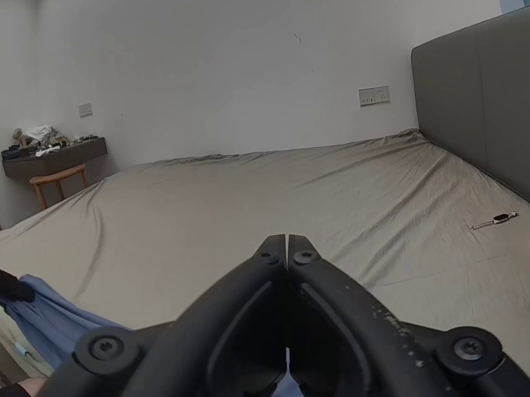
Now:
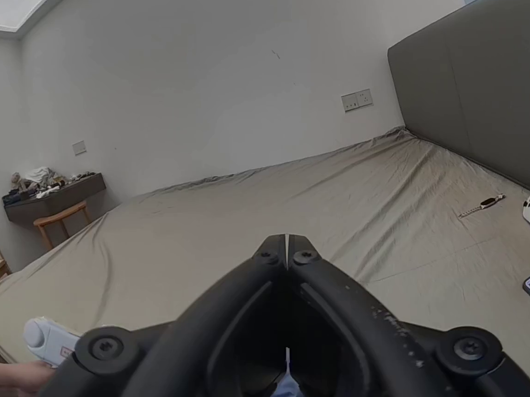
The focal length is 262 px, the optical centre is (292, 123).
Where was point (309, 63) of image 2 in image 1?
[330, 52]
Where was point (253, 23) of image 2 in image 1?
[279, 4]
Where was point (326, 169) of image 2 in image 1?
[335, 161]
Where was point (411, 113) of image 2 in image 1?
[428, 116]
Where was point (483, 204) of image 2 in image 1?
[495, 219]
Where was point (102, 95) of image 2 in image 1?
[114, 59]
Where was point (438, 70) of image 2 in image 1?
[465, 76]
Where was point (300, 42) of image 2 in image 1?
[324, 29]
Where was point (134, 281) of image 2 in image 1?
[125, 253]
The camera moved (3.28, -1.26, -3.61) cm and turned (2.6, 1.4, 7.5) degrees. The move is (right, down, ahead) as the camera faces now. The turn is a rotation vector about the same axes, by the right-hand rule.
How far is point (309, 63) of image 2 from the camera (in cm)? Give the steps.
Match in image 1: (330, 52)
Lens distortion: small
Corrected for the turn = (330, 52) rotated by (-2.6, -1.4, -7.5) degrees = (314, 61)
Disparity in x = 314 - 309 = 5 px, too small to triangulate
Depth ≈ 152.6 cm
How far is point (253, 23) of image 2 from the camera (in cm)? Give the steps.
Match in image 1: (279, 4)
Lens distortion: too large to triangulate
Depth ≈ 151.9 cm
